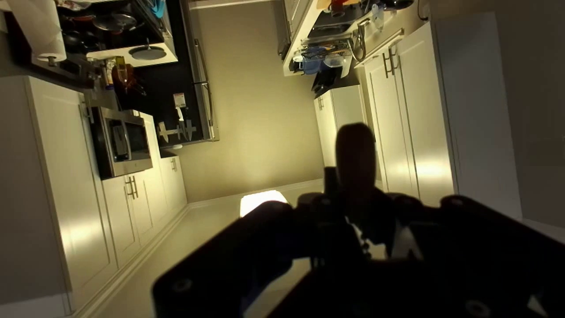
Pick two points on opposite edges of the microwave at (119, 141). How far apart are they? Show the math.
Actual size ≈ 40.3 cm
Edge pixels: (114, 110), (126, 174)
Size in the image = sqrt((126 - 114)^2 + (174 - 110)^2) = 65 px
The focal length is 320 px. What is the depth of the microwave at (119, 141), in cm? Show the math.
Depth = focal length * actual size / size in the image = 320 * 40.3 / 65 = 198.4 cm
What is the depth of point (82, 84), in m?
2.233
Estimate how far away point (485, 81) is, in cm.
169.4
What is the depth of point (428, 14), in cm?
220.7
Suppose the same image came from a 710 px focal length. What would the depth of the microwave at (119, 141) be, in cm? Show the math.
Depth = focal length * actual size / size in the image = 710 * 40.3 / 65 = 440.2 cm
